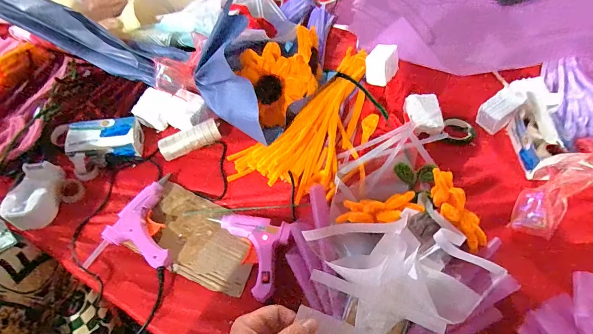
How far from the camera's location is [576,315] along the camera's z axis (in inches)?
15.04

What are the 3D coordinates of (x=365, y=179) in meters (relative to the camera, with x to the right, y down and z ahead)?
(0.104, 0.019, 0.514)

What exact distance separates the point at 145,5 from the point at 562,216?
754 mm

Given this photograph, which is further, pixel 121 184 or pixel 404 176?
pixel 121 184

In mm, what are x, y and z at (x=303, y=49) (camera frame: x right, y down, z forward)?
(12, -183, 527)

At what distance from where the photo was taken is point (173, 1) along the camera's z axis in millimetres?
677

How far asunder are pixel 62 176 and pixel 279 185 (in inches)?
13.67

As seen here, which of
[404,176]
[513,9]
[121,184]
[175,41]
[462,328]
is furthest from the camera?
[513,9]

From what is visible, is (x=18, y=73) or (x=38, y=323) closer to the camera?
(x=38, y=323)

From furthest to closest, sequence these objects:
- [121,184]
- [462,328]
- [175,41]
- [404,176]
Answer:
[175,41] > [121,184] > [404,176] > [462,328]

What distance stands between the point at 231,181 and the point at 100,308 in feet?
1.036

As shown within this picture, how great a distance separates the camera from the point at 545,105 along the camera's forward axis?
50.0cm

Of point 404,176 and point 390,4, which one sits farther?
point 390,4

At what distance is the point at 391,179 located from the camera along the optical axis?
1.663ft

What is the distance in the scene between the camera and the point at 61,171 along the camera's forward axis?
54.3cm

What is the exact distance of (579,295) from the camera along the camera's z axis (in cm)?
39.0

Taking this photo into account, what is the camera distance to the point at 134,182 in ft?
1.818

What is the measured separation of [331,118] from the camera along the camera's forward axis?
1.835 feet

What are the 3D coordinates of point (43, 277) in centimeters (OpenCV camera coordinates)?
(-38.4, 16.7, 51.6)

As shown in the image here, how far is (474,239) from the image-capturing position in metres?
0.404

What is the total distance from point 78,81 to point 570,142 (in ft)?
2.822

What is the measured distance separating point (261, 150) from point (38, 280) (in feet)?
1.273

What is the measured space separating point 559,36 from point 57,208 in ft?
3.095
